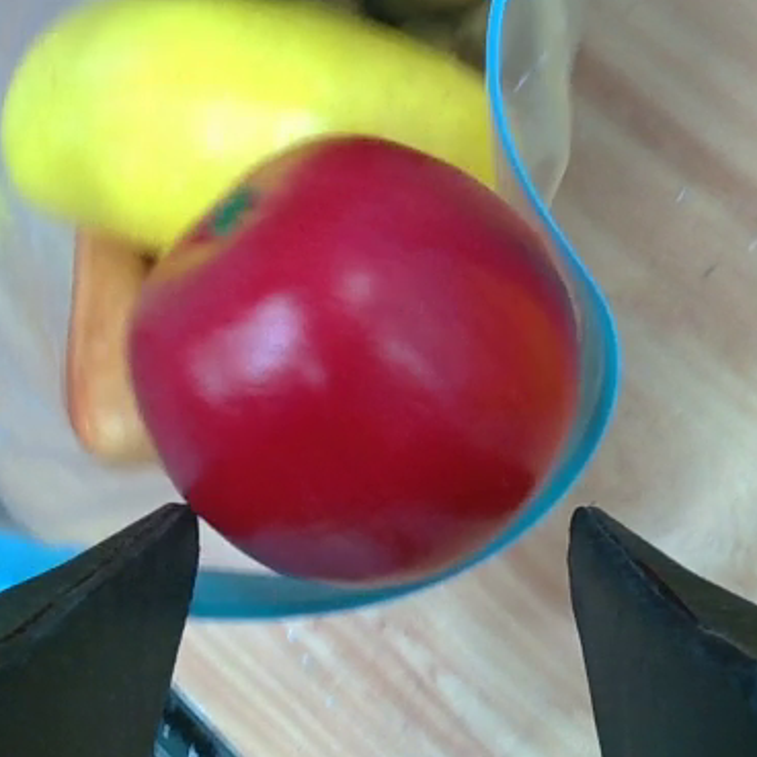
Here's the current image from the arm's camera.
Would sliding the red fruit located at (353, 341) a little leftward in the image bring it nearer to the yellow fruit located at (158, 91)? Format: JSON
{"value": "yes"}
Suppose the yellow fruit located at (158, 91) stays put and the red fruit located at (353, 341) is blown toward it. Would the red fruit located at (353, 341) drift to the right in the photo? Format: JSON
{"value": "no"}
